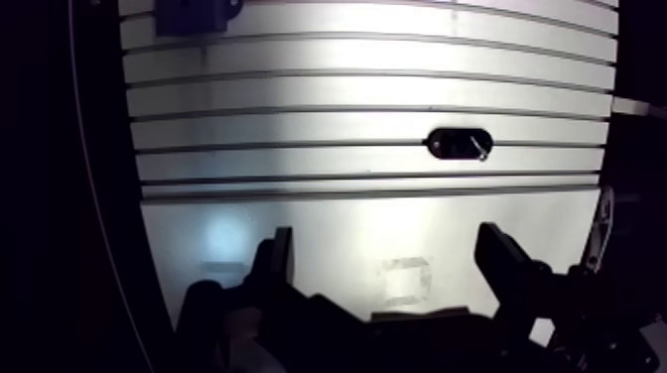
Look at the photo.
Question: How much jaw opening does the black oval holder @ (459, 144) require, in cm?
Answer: About 4.6cm

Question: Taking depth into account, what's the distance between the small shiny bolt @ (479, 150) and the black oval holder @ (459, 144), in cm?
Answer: About 3.2cm

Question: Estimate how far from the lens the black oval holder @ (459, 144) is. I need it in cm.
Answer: About 52.2cm

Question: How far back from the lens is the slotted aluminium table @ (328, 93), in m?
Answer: About 0.504m

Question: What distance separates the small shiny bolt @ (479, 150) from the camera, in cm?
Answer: About 51.5cm

